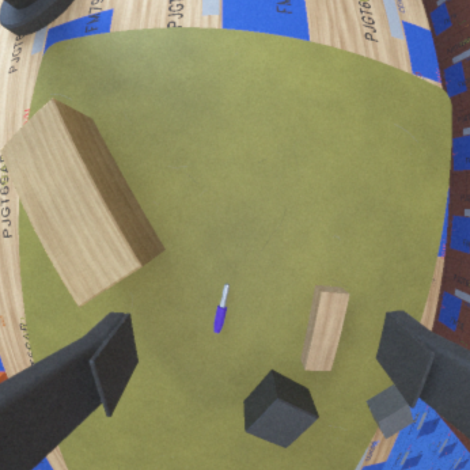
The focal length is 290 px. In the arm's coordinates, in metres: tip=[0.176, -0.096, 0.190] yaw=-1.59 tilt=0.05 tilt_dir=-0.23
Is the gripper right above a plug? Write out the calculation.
Plug: pixel (222, 310)
Going straight down, the gripper lands at: (248, 275)
Offset right in the image ≈ -0.020 m
Offset up in the image ≈ -0.023 m
Image right, in the arm's axes = (cos(yaw), sin(yaw)) = (cos(-1.59), sin(-1.59)) = (-0.019, -1.000)
Image up, in the arm's axes = (-sin(yaw), cos(yaw)) = (1.000, -0.019)
Move = offset right * image right + offset up * image up = -0.020 * (-0.019, -1.000) + (-0.023) * (1.000, -0.019) = (-0.023, 0.020) m
New position = tip + move = (0.176, -0.096) + (-0.023, 0.020) = (0.153, -0.076) m
Length of the move = sqrt((-0.023)^2 + 0.020^2) = 0.030 m
Lined up (within 0.02 m)? 0.030 >= 0.02, so no
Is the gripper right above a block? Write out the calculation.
Block: pixel (323, 328)
Going straight down, the gripper lands at: (248, 275)
Offset right in the image ≈ 0.055 m
Offset up in the image ≈ -0.035 m
Image right, in the arm's axes = (cos(yaw), sin(yaw)) = (cos(-1.59), sin(-1.59)) = (-0.019, -1.000)
Image up, in the arm's axes = (-sin(yaw), cos(yaw)) = (1.000, -0.019)
Move = offset right * image right + offset up * image up = 0.055 * (-0.019, -1.000) + (-0.035) * (1.000, -0.019) = (-0.036, -0.054) m
New position = tip + move = (0.176, -0.096) + (-0.036, -0.054) = (0.140, -0.150) m
Length of the move = sqrt((-0.036)^2 + (-0.054)^2) = 0.065 m
Lined up (within 0.02 m)? 0.065 >= 0.02, so no
